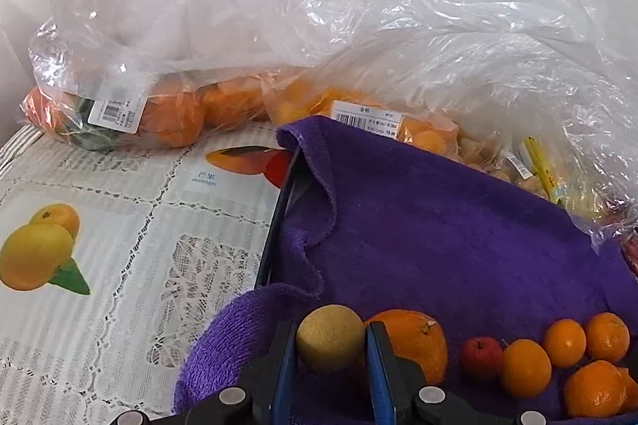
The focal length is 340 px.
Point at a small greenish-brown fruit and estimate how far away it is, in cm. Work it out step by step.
Position in the image: (330, 333)
Endpoints: (296, 338), (363, 338)
Apparent size = 363 - 296 = 67 px
Actual size ≈ 2.2 cm
Depth = focal length * actual size / apparent size = 340 * 2.2 / 67 = 11.2 cm
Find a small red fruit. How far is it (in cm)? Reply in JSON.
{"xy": [480, 361], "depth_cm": 15.2}
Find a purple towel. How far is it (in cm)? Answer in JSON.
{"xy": [395, 227], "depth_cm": 22.9}
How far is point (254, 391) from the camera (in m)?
0.079
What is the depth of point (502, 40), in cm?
17.6
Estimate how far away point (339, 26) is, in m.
0.137
